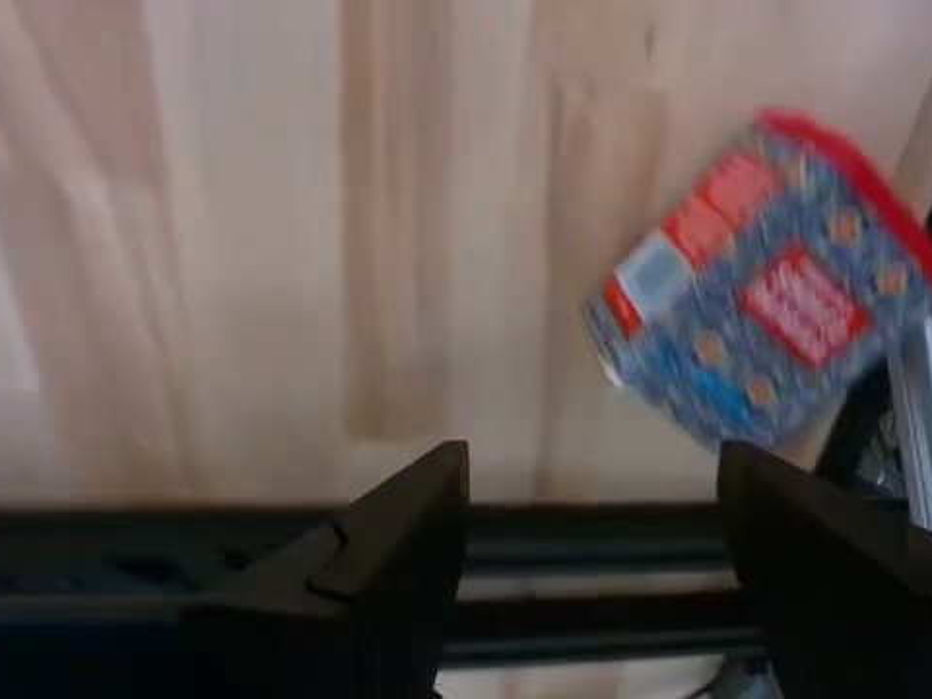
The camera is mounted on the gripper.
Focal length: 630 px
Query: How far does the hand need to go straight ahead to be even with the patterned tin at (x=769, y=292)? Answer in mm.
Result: ~61 millimeters
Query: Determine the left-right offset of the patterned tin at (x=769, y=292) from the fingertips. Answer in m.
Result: 0.048 meters to the right
